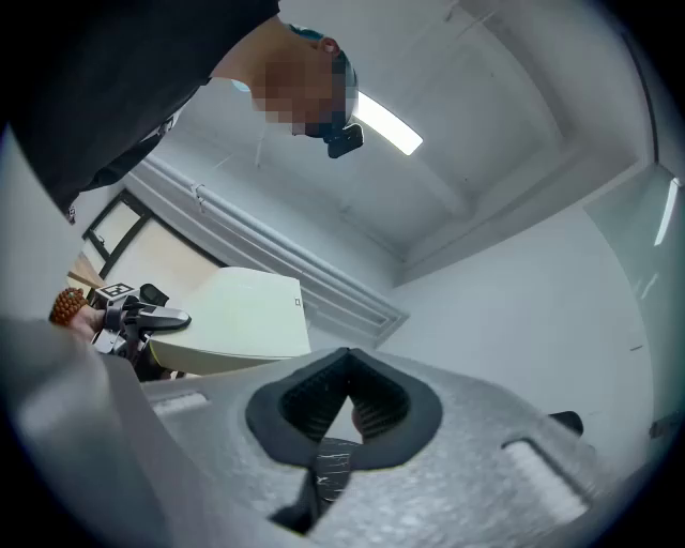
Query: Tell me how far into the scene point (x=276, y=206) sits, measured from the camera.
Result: The distance from the camera to point (x=276, y=206) is 2118 mm.
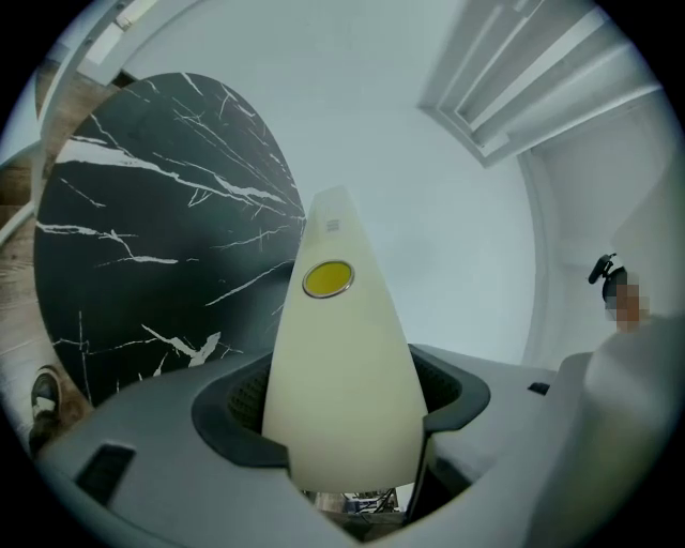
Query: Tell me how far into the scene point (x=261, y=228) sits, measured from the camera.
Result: The distance from the camera to point (x=261, y=228) is 320 mm.
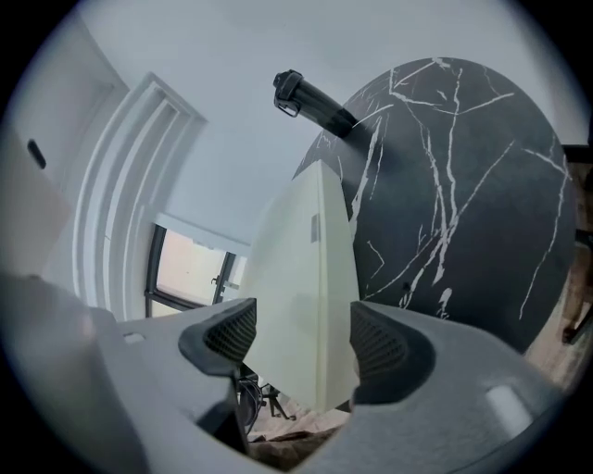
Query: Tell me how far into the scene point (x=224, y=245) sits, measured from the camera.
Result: The distance from the camera to point (x=224, y=245) is 1206 mm.
